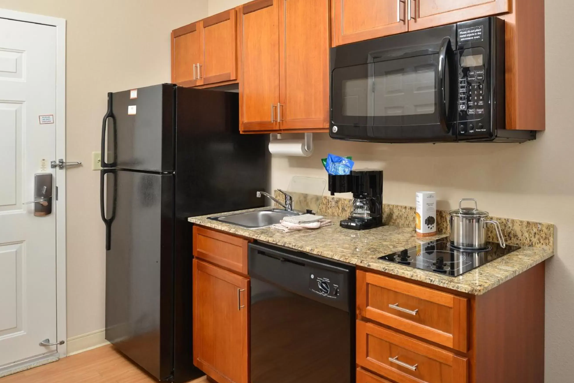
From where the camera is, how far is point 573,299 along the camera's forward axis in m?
1.69

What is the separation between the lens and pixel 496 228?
5.69 ft

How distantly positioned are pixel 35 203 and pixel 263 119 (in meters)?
1.44

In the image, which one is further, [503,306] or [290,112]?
[290,112]

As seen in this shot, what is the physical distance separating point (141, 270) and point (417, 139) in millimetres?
1686

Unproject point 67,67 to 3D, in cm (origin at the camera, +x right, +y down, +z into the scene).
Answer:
(-132, -75, 274)

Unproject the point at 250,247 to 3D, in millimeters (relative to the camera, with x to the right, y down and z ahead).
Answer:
(-166, 254, 2071)

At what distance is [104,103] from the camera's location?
2904mm

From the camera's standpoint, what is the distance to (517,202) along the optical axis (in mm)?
1826

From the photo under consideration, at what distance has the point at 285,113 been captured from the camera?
230 cm

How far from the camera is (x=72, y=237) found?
283 cm

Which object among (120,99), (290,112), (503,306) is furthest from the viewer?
(120,99)

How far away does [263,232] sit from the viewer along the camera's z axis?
2.08 m

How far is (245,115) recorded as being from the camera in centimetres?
254

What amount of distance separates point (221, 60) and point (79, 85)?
0.89 m

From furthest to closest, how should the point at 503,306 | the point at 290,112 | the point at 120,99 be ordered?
1. the point at 120,99
2. the point at 290,112
3. the point at 503,306

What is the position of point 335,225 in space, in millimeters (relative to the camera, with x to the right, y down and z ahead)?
(242, 171, 2270)

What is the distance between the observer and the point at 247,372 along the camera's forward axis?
7.02 feet

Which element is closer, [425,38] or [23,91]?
[425,38]

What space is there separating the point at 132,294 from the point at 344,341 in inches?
58.0

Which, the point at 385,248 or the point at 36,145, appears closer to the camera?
the point at 385,248

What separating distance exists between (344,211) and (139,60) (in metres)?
1.73

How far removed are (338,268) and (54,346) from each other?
2063 millimetres
